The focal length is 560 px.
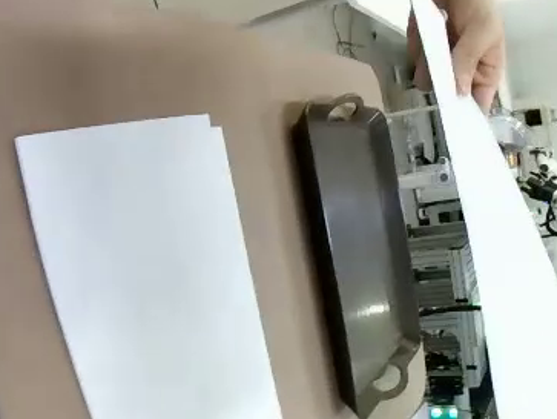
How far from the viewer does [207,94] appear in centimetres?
50.7

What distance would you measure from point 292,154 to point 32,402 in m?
0.409

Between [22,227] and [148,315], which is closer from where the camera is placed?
[22,227]

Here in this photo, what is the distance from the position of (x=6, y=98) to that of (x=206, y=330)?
246mm

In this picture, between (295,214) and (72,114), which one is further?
(295,214)

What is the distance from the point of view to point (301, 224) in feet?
2.054

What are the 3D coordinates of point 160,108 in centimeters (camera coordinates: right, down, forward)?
(-9.7, -8.4, 44.5)

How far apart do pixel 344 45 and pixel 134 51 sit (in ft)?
10.047

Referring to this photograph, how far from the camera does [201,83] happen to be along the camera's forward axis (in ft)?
1.642

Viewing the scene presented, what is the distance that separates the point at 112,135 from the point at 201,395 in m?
0.219

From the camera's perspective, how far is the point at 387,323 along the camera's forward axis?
806 mm

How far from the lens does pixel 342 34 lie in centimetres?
333.9

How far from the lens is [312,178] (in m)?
0.614

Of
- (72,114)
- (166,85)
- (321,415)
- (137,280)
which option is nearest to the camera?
(72,114)

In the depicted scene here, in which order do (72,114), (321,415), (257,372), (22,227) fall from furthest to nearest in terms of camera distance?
(321,415)
(257,372)
(72,114)
(22,227)

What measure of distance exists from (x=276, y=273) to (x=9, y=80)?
33.5 centimetres

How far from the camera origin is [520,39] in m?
4.550

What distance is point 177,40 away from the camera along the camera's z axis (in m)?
0.475

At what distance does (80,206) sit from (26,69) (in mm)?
99

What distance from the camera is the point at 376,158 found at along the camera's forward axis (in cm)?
85.0

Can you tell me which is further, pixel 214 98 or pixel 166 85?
pixel 214 98

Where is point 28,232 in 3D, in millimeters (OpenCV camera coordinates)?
(-155, 11, 320)

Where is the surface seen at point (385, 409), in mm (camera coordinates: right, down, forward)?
(160, 297, 781)
